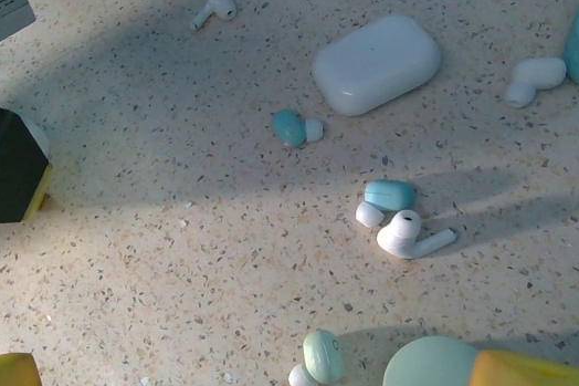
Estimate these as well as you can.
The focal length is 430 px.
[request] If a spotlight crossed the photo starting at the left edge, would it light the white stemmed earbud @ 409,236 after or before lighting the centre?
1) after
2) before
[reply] 1
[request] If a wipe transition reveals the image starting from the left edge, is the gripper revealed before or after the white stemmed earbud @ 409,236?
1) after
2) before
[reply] 2
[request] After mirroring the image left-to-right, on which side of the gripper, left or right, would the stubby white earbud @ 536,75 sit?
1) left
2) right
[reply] 1
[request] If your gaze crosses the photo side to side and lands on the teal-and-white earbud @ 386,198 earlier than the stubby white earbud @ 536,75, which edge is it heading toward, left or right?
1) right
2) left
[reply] 1
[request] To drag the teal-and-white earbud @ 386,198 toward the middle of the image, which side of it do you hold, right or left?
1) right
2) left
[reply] 2
